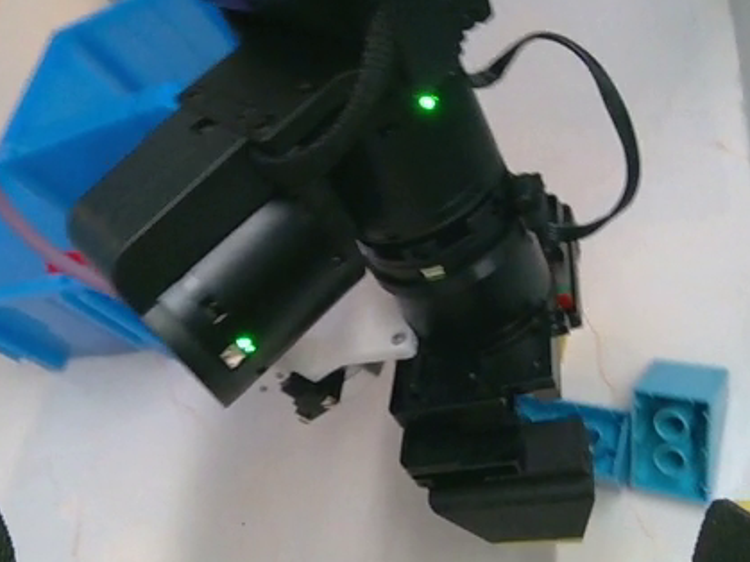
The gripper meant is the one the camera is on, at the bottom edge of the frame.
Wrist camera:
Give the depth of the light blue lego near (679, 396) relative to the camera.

11.3 in.

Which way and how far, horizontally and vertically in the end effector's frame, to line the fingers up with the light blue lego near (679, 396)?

Right by 5.4 in; down by 3.8 in.

